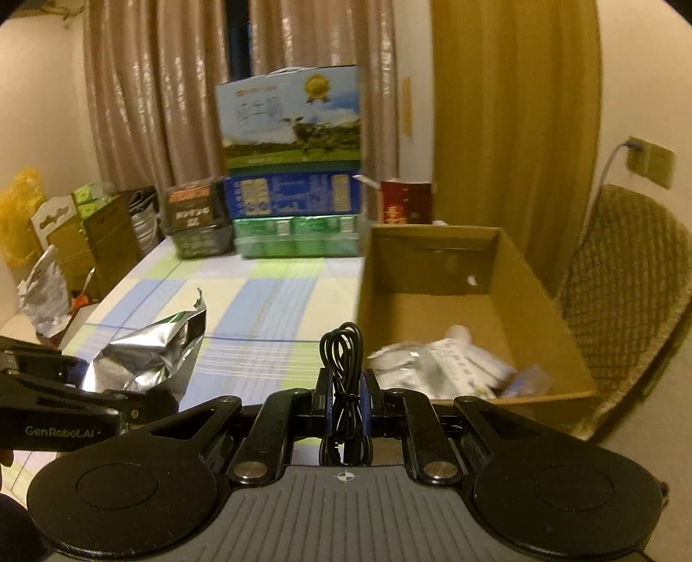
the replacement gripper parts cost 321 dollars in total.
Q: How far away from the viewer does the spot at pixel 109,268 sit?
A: 1.147 meters
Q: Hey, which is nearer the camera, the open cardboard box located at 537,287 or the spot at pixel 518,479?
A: the spot at pixel 518,479
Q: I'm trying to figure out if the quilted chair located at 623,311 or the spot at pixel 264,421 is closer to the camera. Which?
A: the spot at pixel 264,421
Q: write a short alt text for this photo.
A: a gripper faces a table with a checked cloth and several boxes in a curtained room.
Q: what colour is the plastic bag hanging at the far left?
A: the bag at the far left is yellow.
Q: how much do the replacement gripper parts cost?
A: 321 dollars
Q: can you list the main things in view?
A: table, boxes, curtains, chairs, cable, foil packet, gripper
